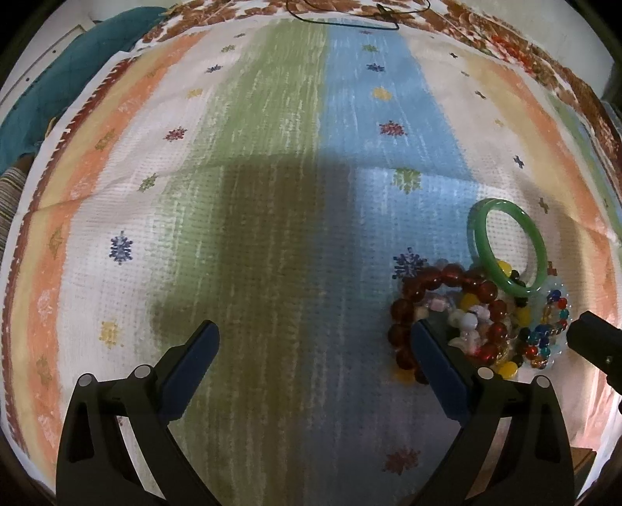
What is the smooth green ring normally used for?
Wearing on the wrist as a bangle
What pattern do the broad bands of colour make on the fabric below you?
Stripes
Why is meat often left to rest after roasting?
So it keeps its juices when cut
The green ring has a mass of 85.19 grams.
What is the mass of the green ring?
85.19 grams
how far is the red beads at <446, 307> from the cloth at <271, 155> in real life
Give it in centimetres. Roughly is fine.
15
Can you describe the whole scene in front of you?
A multicoloured fabric with small star or snowflake-like motifs is spread over a surface. A pile of beaded jewellery and a smooth green ring lies on the right side, near one of your gripper fingers. A brown patterned fabric and a dark teal item are visible toward the far edge.
